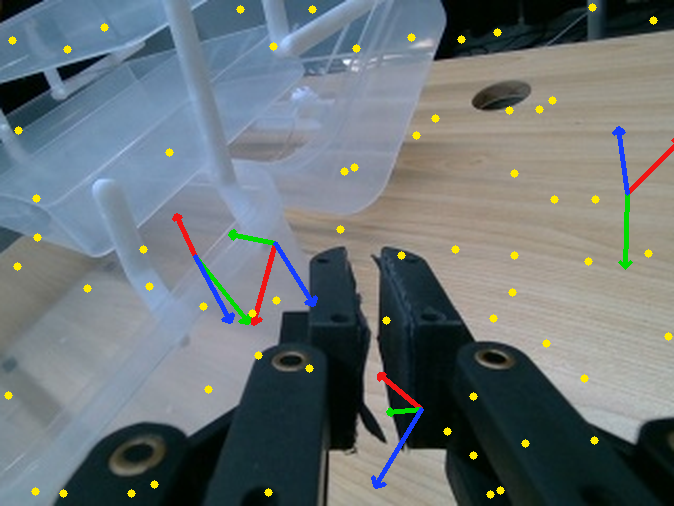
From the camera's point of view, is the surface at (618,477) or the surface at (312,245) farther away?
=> The surface at (312,245)
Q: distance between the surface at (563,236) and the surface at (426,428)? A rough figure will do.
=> 229 mm
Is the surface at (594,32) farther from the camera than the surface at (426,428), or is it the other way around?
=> The surface at (594,32)
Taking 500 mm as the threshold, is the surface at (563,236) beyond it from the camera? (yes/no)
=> No
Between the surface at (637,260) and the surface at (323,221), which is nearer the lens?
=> The surface at (637,260)
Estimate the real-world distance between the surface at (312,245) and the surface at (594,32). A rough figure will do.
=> 1565 mm
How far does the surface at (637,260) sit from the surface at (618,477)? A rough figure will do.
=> 234 mm
